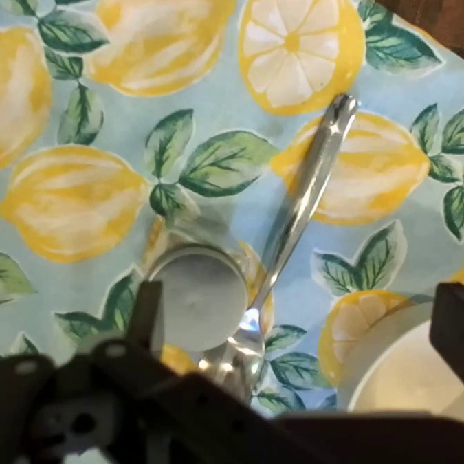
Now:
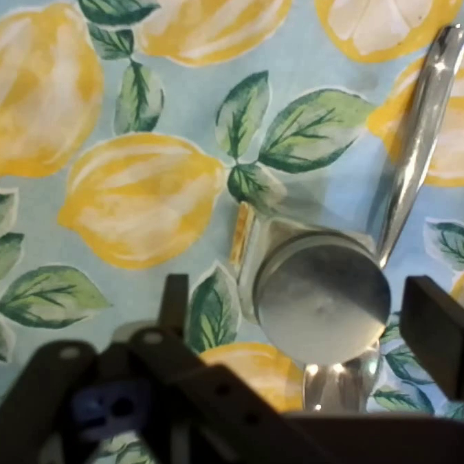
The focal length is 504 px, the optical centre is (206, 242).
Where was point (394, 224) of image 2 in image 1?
[285, 250]
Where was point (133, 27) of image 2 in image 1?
[83, 56]
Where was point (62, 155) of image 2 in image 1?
[8, 155]
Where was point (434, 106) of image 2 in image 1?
[326, 157]
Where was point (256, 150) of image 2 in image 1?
[177, 173]
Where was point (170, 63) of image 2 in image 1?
[111, 90]
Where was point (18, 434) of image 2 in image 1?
on the gripper
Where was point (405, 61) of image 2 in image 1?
[307, 117]
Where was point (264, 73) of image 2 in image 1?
[190, 110]
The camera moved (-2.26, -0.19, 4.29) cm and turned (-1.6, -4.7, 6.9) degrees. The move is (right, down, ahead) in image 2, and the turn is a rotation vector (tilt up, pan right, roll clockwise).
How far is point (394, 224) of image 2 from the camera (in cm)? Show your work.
In image 1: (285, 250)
Lens distortion: small
Without the rotation = (285, 250) rotated by (1.6, 4.7, -6.9) degrees = (327, 224)
Shift in x = 327 − 394 = -67 px
Pixels from centre = 327 − 206 = 121 px
Depth = (focal length × move right − pixels from centre × move ahead) ÷ shift = (504 × (-2.26) − 121 × 4.29) ÷ (-67) = (-1139.04 − 519.09) ÷ (-67) = -1658.13 ÷ (-67) = 24.7 cm
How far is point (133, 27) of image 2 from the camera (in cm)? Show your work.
In image 1: (83, 56)
Lens distortion: small
Without the rotation = (83, 56) rotated by (1.6, 4.7, -6.9) degrees = (103, 57)
Shift in x = 103 − 133 = -30 px
Pixels from centre = 103 − 206 = -103 px
Depth = (focal length × move right − pixels from centre × move ahead) ÷ shift = (504 × (-2.26) − (-103) × 4.29) ÷ (-30) = (-1139.04 − (-441.87)) ÷ (-30) = -697.17 ÷ (-30) = 23.2 cm
